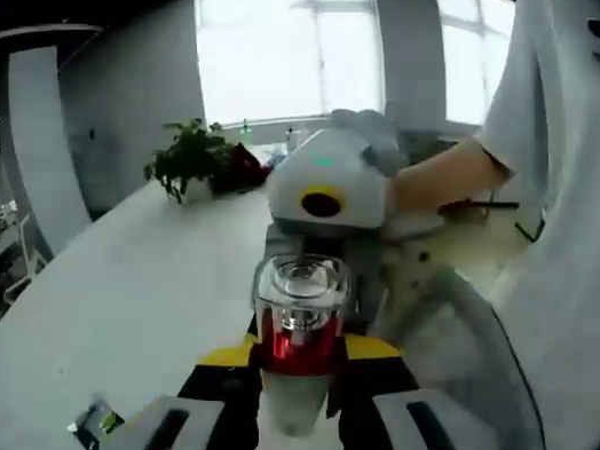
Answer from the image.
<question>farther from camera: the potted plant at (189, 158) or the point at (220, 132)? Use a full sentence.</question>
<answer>Given the potted plant at (189, 158) and the point at (220, 132), the farther one from the lens is the point at (220, 132).</answer>
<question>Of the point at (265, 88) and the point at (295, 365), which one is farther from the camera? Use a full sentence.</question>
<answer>Comparing how far the point at (295, 365) and the point at (265, 88) are from the camera, the farther is the point at (265, 88).</answer>
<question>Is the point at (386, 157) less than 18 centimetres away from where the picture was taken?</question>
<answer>Yes.</answer>
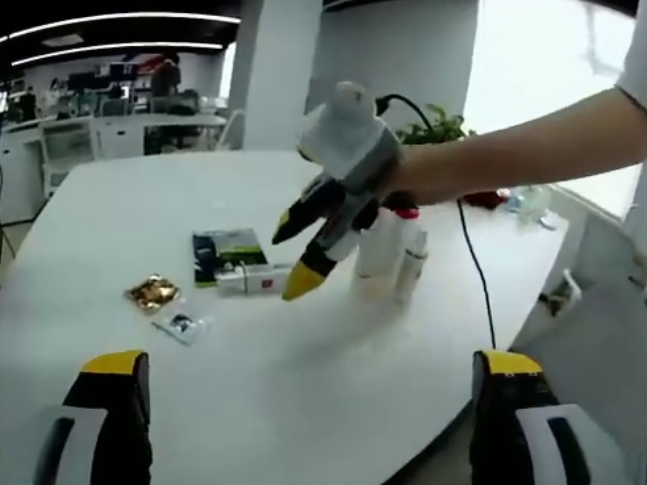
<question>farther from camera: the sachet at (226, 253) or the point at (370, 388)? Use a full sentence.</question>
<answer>Given the sachet at (226, 253) and the point at (370, 388), the farther one from the lens is the sachet at (226, 253).</answer>
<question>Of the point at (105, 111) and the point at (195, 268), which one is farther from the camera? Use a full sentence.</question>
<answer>Comparing how far the point at (195, 268) and the point at (105, 111) are from the camera, the farther is the point at (105, 111).</answer>
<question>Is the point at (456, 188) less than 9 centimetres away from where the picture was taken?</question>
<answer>No.</answer>
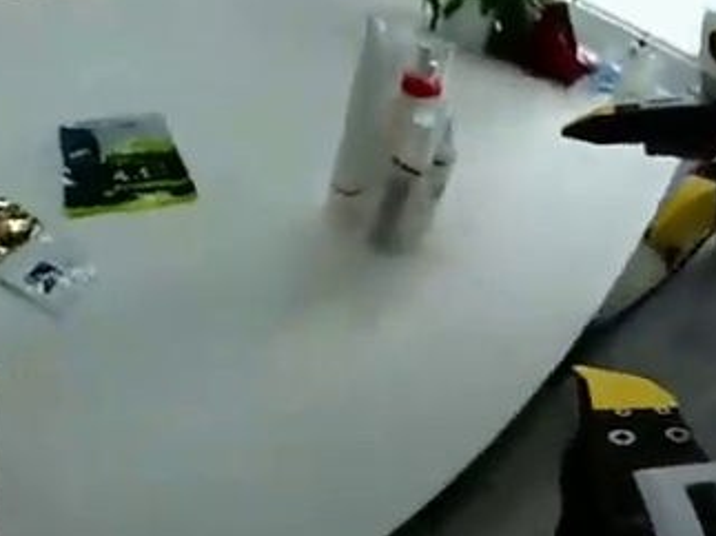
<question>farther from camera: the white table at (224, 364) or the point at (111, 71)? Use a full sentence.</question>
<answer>Given the white table at (224, 364) and the point at (111, 71), the farther one from the lens is the point at (111, 71).</answer>
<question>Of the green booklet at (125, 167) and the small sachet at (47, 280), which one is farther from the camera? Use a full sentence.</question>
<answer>Comparing how far the small sachet at (47, 280) and the green booklet at (125, 167) are from the camera, the farther is the green booklet.</answer>
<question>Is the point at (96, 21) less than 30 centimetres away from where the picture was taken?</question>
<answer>No.</answer>
